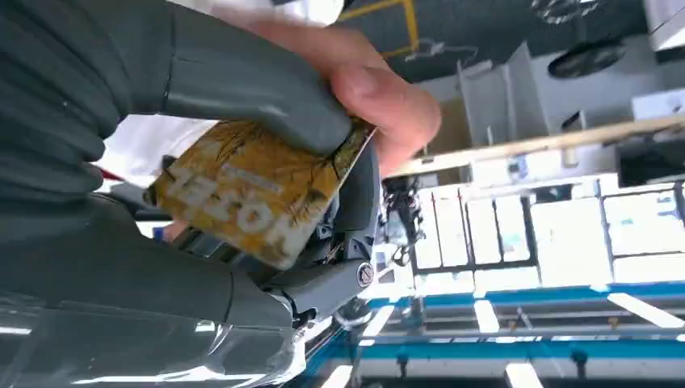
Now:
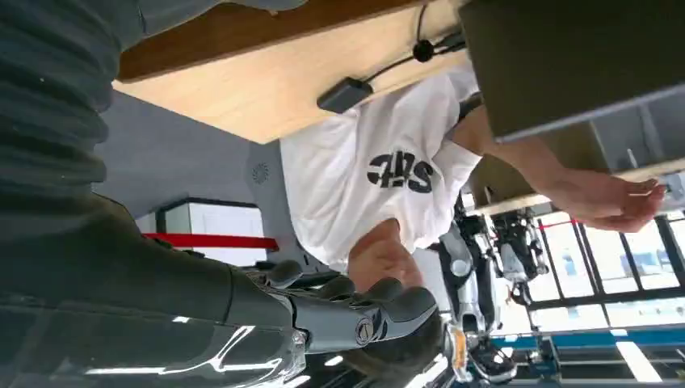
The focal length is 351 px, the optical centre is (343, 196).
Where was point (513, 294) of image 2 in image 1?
[394, 257]
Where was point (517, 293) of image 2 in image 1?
[398, 256]
